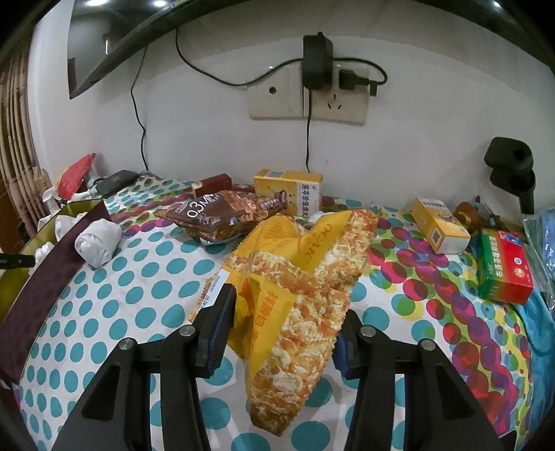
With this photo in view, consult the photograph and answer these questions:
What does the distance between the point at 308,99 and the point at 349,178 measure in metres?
0.127

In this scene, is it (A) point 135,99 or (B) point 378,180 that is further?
(A) point 135,99

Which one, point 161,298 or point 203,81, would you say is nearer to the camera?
point 161,298

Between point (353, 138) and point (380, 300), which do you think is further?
point (353, 138)

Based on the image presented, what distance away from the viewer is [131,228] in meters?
0.278

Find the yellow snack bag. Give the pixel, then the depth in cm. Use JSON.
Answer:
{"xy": [297, 277], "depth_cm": 8.2}

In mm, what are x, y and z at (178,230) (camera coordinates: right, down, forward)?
(-133, -7, 266)

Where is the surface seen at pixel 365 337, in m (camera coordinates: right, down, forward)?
(0.035, 0.040, 0.072)

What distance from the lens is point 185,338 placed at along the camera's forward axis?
69 mm

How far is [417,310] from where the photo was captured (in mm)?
151

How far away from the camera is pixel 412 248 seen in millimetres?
214

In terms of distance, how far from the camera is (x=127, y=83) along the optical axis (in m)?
0.305

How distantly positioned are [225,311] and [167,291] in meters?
0.129

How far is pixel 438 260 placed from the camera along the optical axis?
0.194 m

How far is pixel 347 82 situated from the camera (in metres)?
0.194

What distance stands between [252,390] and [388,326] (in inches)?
4.96

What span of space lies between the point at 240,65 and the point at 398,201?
0.312 meters

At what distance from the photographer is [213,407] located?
103 millimetres
